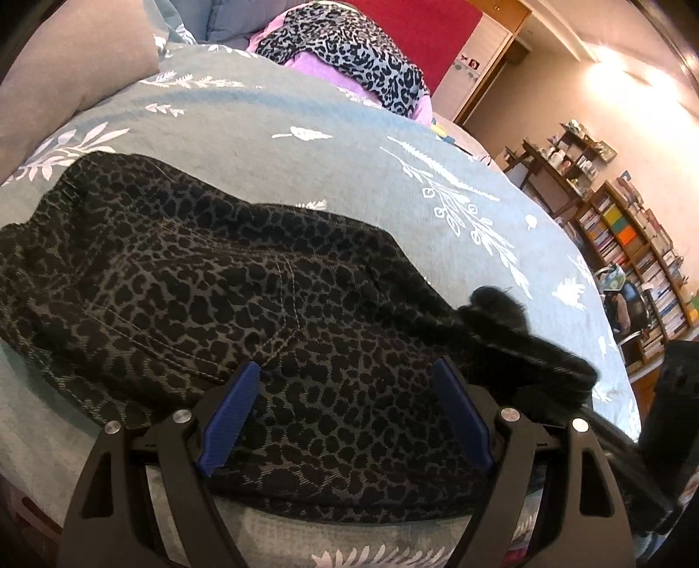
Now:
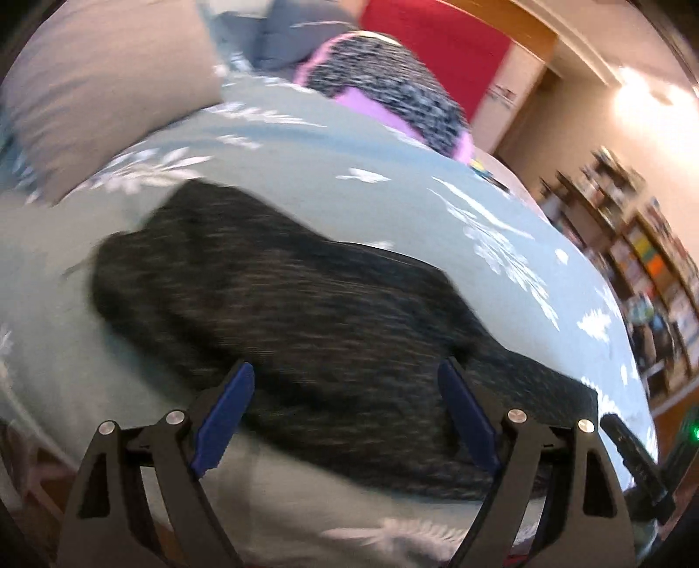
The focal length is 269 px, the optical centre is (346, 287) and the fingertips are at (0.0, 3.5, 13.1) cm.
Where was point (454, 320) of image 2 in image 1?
[401, 293]
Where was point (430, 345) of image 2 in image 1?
[371, 324]
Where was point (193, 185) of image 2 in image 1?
[89, 158]
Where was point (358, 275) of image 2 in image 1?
[277, 243]
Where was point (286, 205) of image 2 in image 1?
[205, 169]
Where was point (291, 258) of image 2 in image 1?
[192, 227]
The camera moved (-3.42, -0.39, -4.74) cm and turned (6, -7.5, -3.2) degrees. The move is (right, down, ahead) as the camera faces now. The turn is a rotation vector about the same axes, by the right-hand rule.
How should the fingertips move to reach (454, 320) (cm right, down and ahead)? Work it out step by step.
In image 1: (401, 293)
Lens distortion: too large to triangulate
Depth ≈ 24.6 cm
Right of the camera ≈ 10.6 cm
Down from the camera ≈ 3.3 cm
From the fingertips = (right, down, depth) − fingertips = (10.6, 3.3, 24.6) − (0.0, 3.5, 13.1) = (10.6, -0.2, 11.5) cm
Between the fingers? no
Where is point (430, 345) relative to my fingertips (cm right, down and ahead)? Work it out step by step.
In image 1: (371, 324)
Lens distortion: too large to triangulate
Depth ≈ 22.9 cm
Right of the camera ≈ 7.5 cm
Down from the camera ≈ 5.3 cm
From the fingertips = (right, down, depth) − fingertips = (7.5, 5.3, 22.9) − (0.0, 3.5, 13.1) = (7.5, 1.8, 9.8) cm
Between the fingers? no
